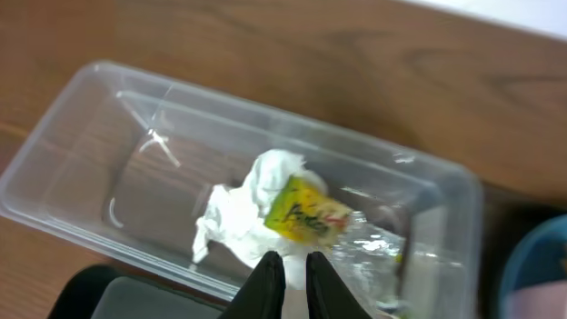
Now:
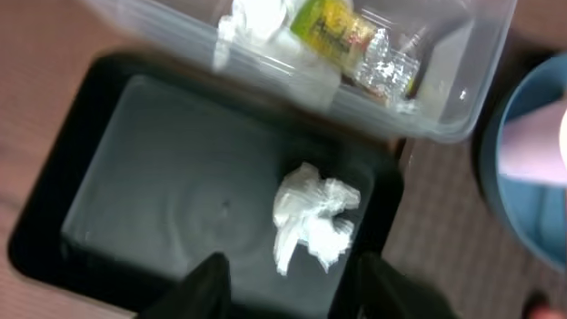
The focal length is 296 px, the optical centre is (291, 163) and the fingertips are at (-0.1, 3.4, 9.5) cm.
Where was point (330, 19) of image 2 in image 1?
[305, 205]
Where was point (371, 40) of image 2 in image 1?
[348, 221]
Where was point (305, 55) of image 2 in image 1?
[281, 246]
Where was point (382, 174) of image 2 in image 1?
out of view
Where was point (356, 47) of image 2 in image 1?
[334, 229]
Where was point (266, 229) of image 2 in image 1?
out of view
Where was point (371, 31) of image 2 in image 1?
[347, 212]
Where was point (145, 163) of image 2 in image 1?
out of view
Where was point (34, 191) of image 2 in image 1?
out of view
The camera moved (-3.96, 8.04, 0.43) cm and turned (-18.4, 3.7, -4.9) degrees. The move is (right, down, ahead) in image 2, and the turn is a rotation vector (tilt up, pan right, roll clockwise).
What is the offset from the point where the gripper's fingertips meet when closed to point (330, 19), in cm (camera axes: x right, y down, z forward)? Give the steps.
Match in image 1: (305, 205)
Lens distortion: small
Corrected for the turn = (305, 205) rotated by (18.4, -3.7, 4.9) degrees = (286, 109)
Parallax in y = 109 − 19 = 90 px
Pixels from centre = 109 − 163 = -54 px
Depth = (focal length × move down − pixels from centre × move ahead) / parallax = (296 × 8.04 − (-54) × 0.43) / 90 = (2379.84 − (-23.22)) / 90 = 2403.06 / 90 = 26.7 cm
Right of the camera = (x − centre x) × depth / focal length = (330 − 291) × 26.7 / 296 = 3.5 cm
Down from the camera = (y − centre y) × depth / focal length = (19 − 163) × 26.7 / 296 = -13.0 cm
From the fingertips = (right, down, depth) − fingertips = (3.5, -13.0, 26.7) − (-0.1, 3.4, 9.5) = (3.6, -16.4, 17.2) cm
Between the fingers? no
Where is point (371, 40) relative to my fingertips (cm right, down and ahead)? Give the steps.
Match in image 1: (348, 221)
Lens distortion: small
Corrected for the turn = (348, 221) rotated by (18.4, -3.7, 4.9) degrees = (327, 129)
Parallax in y = 129 − 40 = 89 px
Pixels from centre = 129 − 163 = -34 px
Depth = (focal length × move down − pixels from centre × move ahead) / parallax = (296 × 8.04 − (-34) × 0.43) / 89 = (2379.84 − (-14.62)) / 89 = 2394.46 / 89 = 26.9 cm
Right of the camera = (x − centre x) × depth / focal length = (371 − 291) × 26.9 / 296 = 7.3 cm
Down from the camera = (y − centre y) × depth / focal length = (40 − 163) × 26.9 / 296 = -11.2 cm
From the fingertips = (right, down, depth) − fingertips = (7.3, -11.2, 26.9) − (-0.1, 3.4, 9.5) = (7.4, -14.6, 17.4) cm
Between the fingers? no
